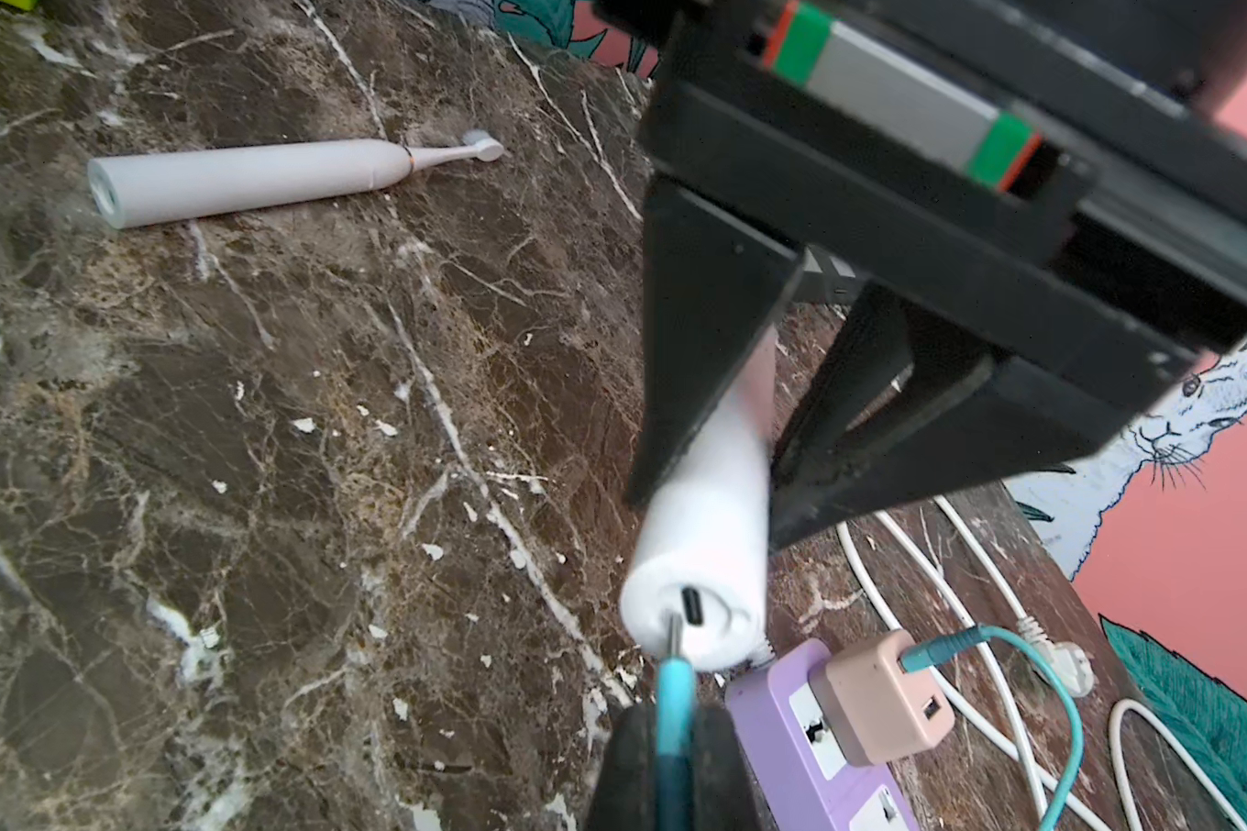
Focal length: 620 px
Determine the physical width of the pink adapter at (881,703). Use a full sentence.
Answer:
The pink adapter at (881,703) is approximately 1.9 inches in width.
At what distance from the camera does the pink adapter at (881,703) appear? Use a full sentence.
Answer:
The estimated depth of the pink adapter at (881,703) from the camera is 10.0 inches.
